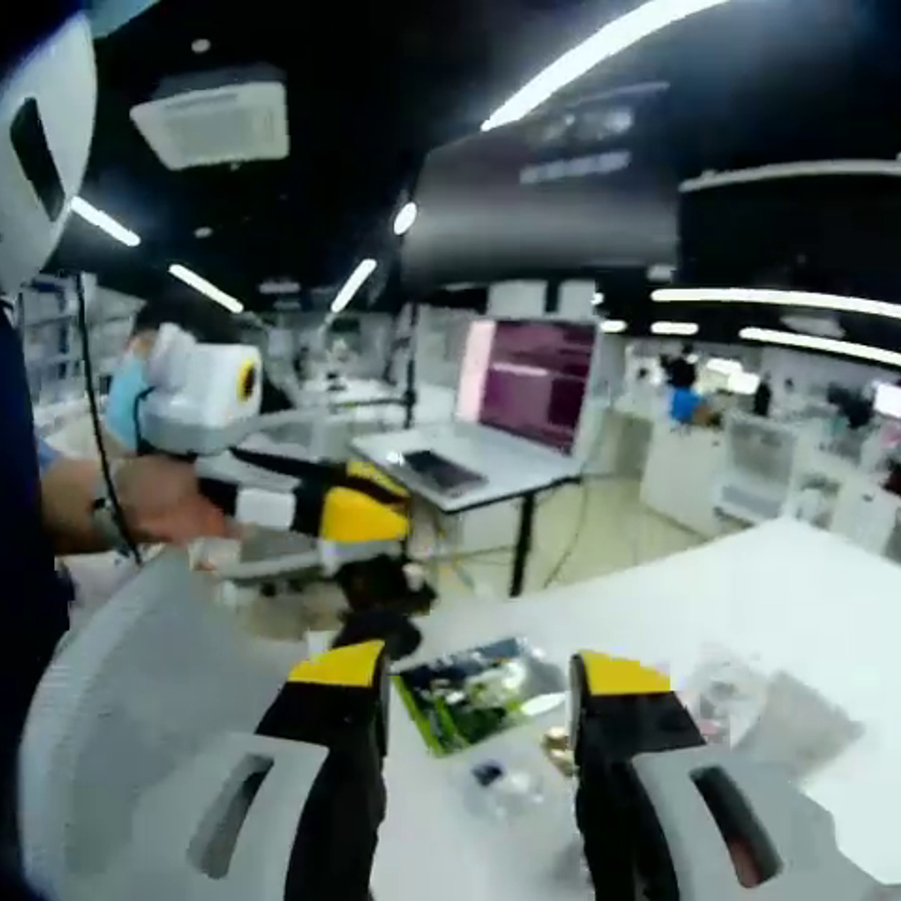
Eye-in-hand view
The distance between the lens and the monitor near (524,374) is 70.3 centimeters.
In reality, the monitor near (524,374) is 21.1 centimeters wide.
